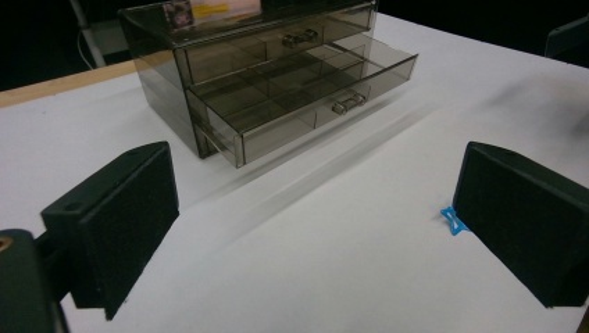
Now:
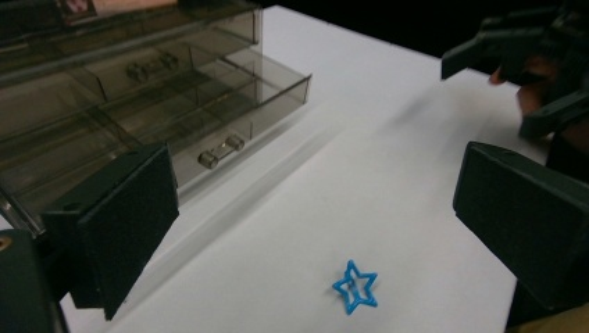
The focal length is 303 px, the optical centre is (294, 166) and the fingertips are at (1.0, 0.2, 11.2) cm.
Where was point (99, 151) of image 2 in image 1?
[253, 101]
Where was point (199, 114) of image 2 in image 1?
[321, 83]
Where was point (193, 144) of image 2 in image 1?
[327, 97]
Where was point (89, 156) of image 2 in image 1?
[246, 103]
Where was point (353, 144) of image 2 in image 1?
[450, 118]
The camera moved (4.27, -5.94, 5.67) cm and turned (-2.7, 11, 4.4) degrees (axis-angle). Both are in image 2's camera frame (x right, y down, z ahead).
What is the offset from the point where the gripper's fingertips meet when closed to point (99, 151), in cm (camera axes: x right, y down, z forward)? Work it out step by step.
Same point in image 1: (253, 101)
Lens distortion: small
Corrected for the turn = (253, 101) rotated by (2.7, -11, -4.4) degrees = (185, 88)
Parallax in x = 185 − 99 = 86 px
Pixels from centre = 185 − 294 = -109 px
Depth = (focal length × move right − pixels from centre × move ahead) / parallax = (303 × 4.27 − (-109) × 5.67) / 86 = (1293.81 − (-618.03)) / 86 = 1911.84 / 86 = 22.2 cm
Right of the camera ≈ -14.5 cm
Down from the camera ≈ -1.1 cm
From the fingertips = (right, down, depth) − fingertips = (-14.5, -1.1, 22.2) − (1.0, 0.2, 11.2) = (-15.5, -1.3, 11.0) cm
Would the fingertips close on that exact spot? no
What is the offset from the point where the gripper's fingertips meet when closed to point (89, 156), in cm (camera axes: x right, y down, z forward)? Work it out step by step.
Same point in image 1: (246, 103)
Lens distortion: small
Corrected for the turn = (246, 103) rotated by (2.7, -11, -4.4) degrees = (177, 91)
Parallax in x = 177 − 89 = 88 px
Pixels from centre = 177 − 294 = -117 px
Depth = (focal length × move right − pixels from centre × move ahead) / parallax = (303 × 4.27 − (-117) × 5.67) / 88 = (1293.81 − (-663.39)) / 88 = 1957.2 / 88 = 22.2 cm
Right of the camera ≈ -15.2 cm
Down from the camera ≈ -0.8 cm
From the fingertips = (right, down, depth) − fingertips = (-15.2, -0.8, 22.2) − (1.0, 0.2, 11.2) = (-16.2, -1.0, 11.0) cm
Would the fingertips close on that exact spot? no
